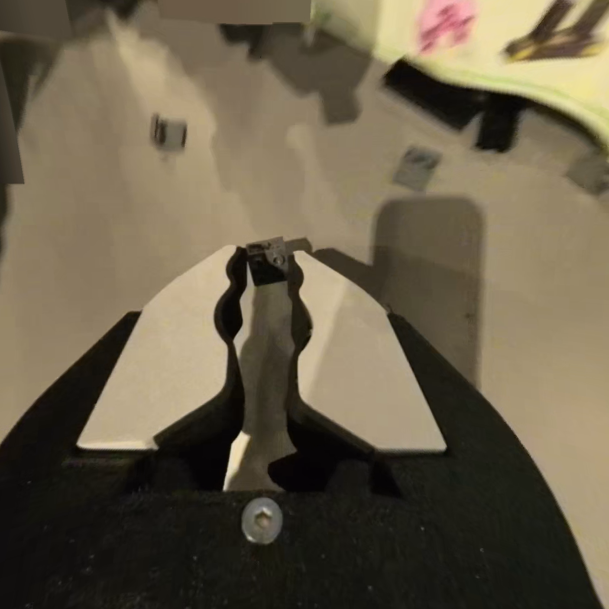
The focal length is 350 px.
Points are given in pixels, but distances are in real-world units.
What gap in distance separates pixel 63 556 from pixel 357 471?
0.044m

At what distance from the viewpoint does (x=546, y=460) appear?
163mm

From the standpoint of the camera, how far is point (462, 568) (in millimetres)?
51

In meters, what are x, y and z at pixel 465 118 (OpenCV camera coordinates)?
(0.075, -0.091, 0.172)

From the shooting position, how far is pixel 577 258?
0.171 m

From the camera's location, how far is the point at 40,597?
0.136 feet

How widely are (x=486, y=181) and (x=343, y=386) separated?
0.149 meters

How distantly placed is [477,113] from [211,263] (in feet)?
0.514

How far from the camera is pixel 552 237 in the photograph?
17.3 cm

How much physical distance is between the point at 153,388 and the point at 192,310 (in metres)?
0.026

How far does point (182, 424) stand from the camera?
0.066 meters

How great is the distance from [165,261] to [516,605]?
0.179 m

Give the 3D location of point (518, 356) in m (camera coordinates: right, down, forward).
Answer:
(0.091, 0.021, 0.168)

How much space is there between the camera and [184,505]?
0.051m

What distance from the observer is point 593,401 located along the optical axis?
0.539ft

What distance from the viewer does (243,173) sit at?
0.185m

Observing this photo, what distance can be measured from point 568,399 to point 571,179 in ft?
0.326

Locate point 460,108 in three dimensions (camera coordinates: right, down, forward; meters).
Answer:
(0.073, -0.097, 0.173)
